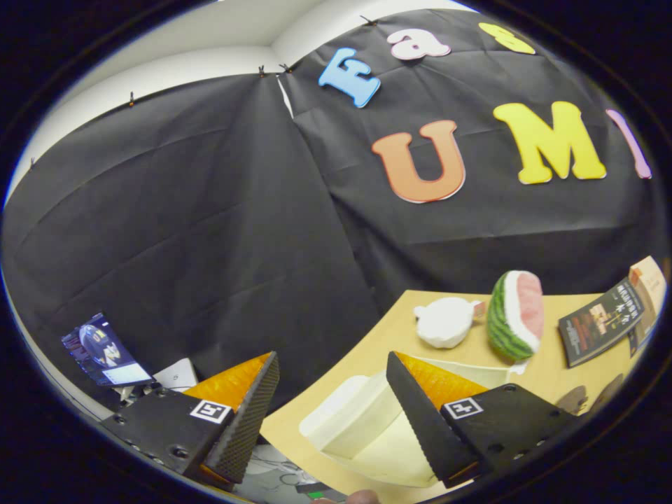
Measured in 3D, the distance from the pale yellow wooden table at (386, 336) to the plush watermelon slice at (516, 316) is 407 millimeters.
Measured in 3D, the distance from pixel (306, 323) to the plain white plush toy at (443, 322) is 638 millimeters.
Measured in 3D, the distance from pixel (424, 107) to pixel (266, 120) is 679 millimeters.
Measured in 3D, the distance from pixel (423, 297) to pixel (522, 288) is 430 millimeters.
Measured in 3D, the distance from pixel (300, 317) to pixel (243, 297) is 267 millimeters.
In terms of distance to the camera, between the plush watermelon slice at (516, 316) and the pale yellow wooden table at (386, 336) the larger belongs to the pale yellow wooden table.
